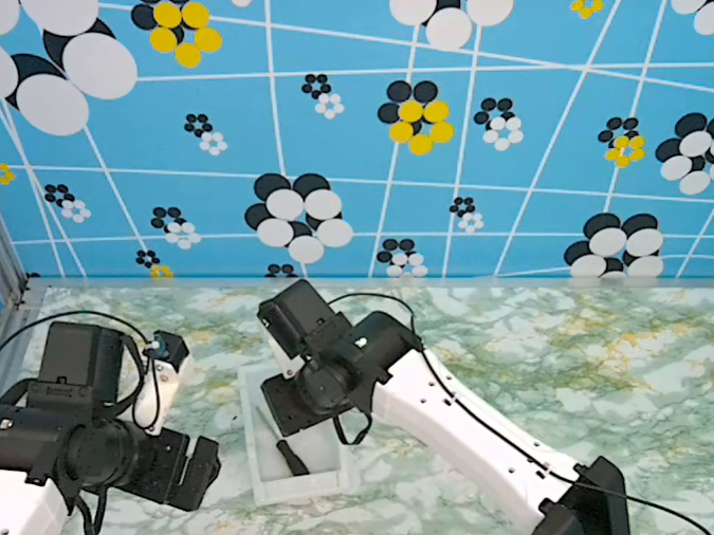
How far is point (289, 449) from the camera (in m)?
1.019
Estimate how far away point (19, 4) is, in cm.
92.7
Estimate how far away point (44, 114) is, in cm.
103.3
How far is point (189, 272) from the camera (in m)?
1.255
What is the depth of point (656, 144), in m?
1.084
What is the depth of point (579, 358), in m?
1.129
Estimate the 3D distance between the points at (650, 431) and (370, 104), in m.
0.577
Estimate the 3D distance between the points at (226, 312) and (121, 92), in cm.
34.7
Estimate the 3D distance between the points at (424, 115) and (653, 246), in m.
0.437
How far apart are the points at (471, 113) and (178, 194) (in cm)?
43.5
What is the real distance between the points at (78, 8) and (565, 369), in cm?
79.5
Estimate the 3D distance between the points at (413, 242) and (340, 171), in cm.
17.0
